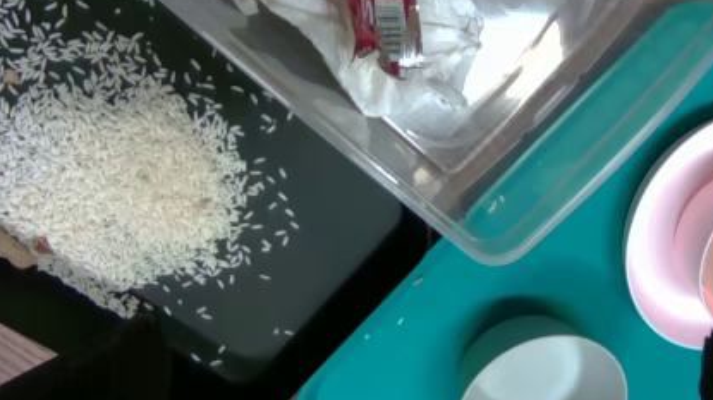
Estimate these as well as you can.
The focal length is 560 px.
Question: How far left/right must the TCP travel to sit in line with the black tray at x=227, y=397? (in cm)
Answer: Probably 13.6 centimeters left.

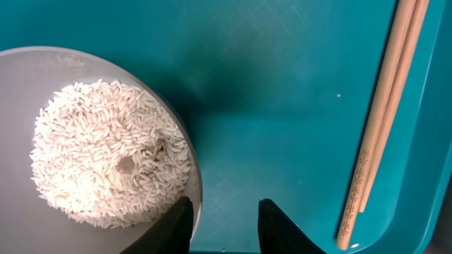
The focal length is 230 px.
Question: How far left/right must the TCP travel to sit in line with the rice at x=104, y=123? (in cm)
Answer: Probably 7.0 centimeters left.

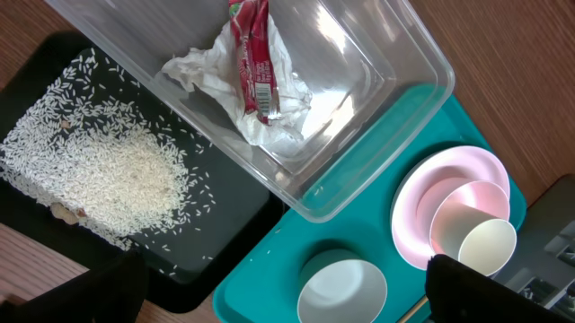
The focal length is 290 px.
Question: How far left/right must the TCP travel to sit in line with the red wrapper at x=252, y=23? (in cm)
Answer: Probably 3.3 centimeters left.

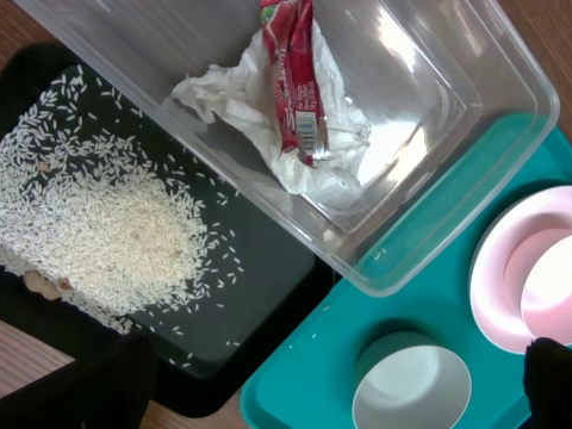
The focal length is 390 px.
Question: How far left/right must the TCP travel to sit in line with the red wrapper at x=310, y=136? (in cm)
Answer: Probably 2.3 centimeters left.

